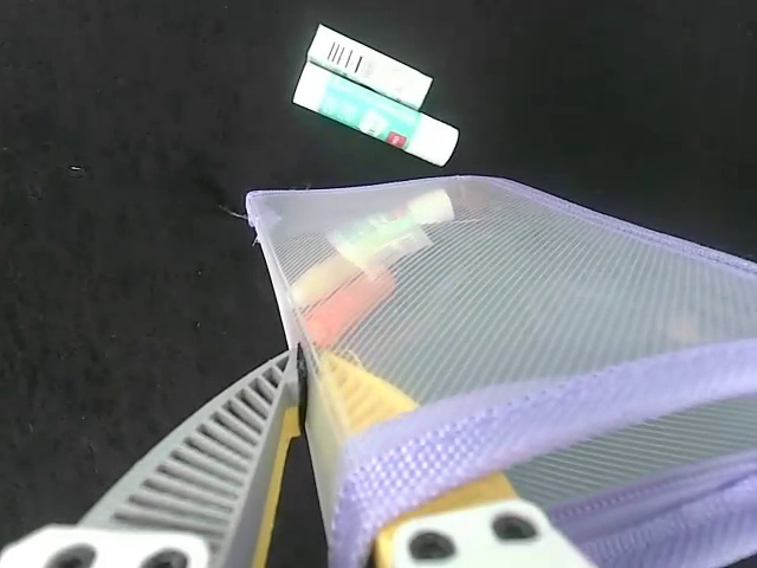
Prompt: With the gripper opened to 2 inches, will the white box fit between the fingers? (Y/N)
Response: Y

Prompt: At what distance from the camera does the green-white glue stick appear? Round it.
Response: Approximately 11 inches

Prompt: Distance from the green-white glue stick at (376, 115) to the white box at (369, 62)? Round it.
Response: Approximately 1 inch

